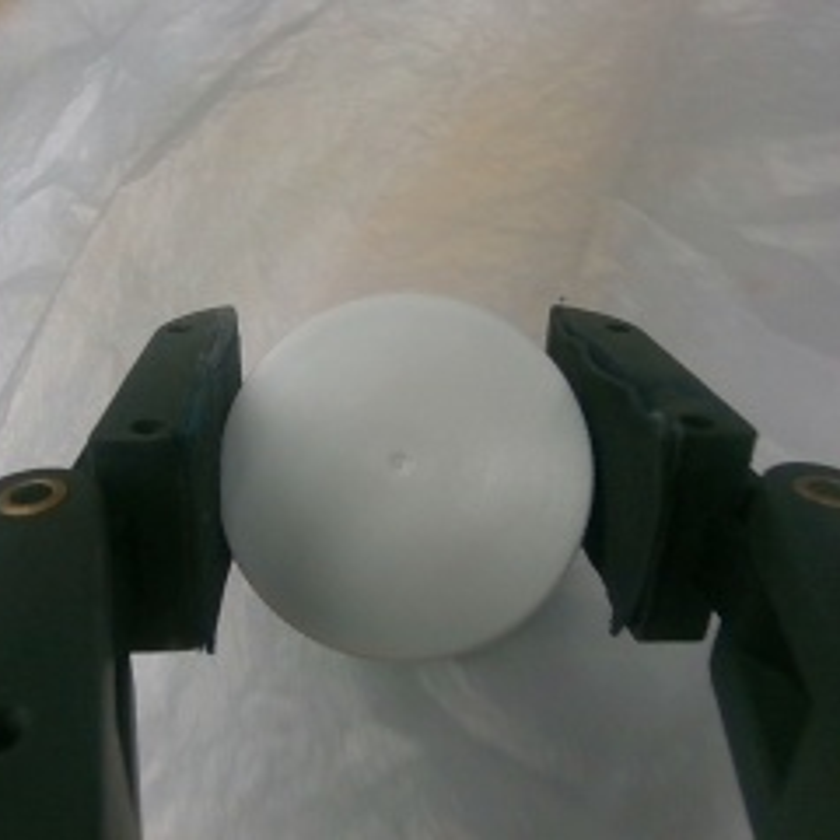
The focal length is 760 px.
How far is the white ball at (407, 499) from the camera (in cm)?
8.6
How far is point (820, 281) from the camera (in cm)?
14.4
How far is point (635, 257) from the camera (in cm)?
16.0
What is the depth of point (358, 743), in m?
0.13
